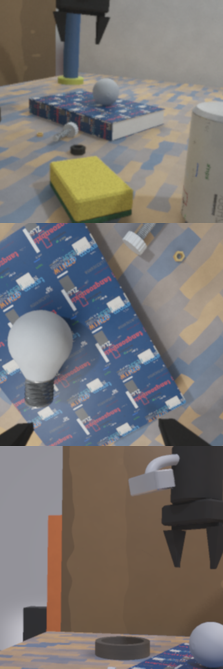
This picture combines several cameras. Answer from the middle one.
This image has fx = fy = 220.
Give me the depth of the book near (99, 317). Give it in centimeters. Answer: Close to 21.3 centimeters.
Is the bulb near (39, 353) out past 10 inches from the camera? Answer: No.
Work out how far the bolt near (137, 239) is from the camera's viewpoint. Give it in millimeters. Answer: About 206 millimeters from the camera.
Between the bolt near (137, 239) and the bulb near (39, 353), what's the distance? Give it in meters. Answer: Roughly 0.137 meters in a straight line.
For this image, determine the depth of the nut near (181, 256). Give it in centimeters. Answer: Close to 23.1 centimeters.
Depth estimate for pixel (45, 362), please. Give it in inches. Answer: Depth: 6.7 inches.
